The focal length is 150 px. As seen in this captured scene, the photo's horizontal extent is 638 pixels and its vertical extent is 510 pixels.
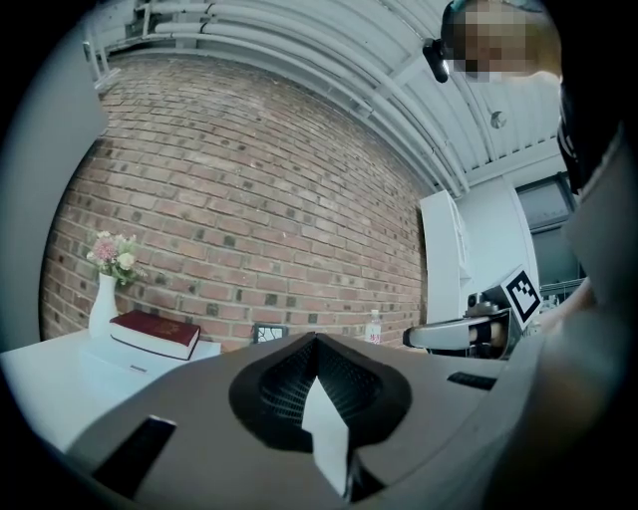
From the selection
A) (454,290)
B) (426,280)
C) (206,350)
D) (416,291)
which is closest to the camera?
(206,350)

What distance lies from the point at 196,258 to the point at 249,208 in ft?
0.85

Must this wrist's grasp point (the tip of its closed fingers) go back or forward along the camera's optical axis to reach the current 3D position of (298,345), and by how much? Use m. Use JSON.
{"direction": "back", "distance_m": 0.022}

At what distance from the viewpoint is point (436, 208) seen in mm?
1062

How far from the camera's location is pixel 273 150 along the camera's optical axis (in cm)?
61.5

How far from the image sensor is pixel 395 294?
0.88 meters

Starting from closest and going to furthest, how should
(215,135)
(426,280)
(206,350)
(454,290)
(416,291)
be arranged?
1. (206,350)
2. (215,135)
3. (454,290)
4. (416,291)
5. (426,280)

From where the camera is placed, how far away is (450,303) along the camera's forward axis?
82.9 centimetres

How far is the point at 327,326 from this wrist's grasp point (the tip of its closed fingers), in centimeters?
56.6

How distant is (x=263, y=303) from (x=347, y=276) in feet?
1.30

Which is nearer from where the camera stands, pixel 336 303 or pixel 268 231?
pixel 268 231

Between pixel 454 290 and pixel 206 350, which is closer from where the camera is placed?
pixel 206 350

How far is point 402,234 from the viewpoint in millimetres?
1035

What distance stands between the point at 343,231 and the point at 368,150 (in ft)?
2.68

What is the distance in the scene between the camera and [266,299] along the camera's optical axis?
51.1cm

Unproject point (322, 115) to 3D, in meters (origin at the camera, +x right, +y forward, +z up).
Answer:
(0.023, 0.850, 1.006)

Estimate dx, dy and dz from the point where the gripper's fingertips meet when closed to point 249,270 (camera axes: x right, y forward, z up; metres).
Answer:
(-0.254, 0.390, -0.005)

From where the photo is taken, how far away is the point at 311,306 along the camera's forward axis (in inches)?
23.31

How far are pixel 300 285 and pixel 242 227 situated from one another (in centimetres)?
31.1

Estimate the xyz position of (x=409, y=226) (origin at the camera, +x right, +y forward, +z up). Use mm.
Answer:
(739, 1115, 226)

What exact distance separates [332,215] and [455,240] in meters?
0.96

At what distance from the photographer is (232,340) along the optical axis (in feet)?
1.39

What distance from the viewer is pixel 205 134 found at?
1.505 ft

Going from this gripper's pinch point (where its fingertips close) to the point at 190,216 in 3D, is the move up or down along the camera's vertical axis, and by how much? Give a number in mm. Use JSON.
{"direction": "up", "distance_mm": 183}

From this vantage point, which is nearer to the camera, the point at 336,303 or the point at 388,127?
the point at 336,303

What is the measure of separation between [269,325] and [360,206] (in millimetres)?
762

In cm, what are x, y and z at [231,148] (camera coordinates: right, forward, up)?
(-38.0, 51.6, 45.7)
